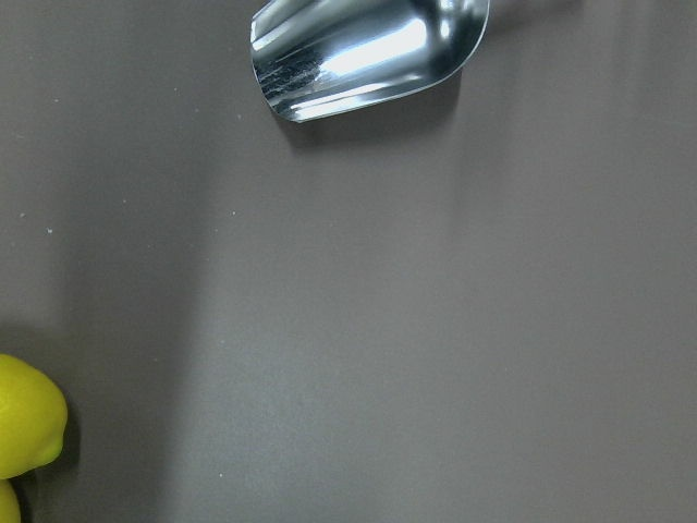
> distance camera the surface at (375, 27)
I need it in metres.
Somewhere near 0.310 m.
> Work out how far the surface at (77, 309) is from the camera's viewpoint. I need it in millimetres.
Approximately 333 mm.
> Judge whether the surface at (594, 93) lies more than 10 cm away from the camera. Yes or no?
Yes
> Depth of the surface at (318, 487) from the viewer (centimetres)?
That's 35.6 cm.
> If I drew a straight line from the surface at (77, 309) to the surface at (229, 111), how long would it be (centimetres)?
~16.5 cm
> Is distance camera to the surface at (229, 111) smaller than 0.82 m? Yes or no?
Yes
